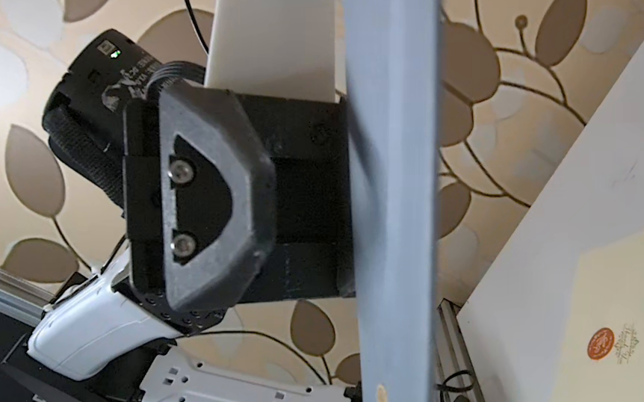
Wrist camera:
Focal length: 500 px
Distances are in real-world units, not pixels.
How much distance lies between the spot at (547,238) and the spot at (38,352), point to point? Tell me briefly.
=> Estimated: 531 mm.
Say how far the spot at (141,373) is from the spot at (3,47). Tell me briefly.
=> I'd say 431 mm.
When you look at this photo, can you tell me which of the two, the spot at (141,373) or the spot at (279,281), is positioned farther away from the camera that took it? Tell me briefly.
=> The spot at (141,373) lies farther out.
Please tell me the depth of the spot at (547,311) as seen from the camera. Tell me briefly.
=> That's 507 mm.
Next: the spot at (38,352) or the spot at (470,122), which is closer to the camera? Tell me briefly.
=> It's the spot at (38,352).
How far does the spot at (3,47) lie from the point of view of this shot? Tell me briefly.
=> 700 mm from the camera.
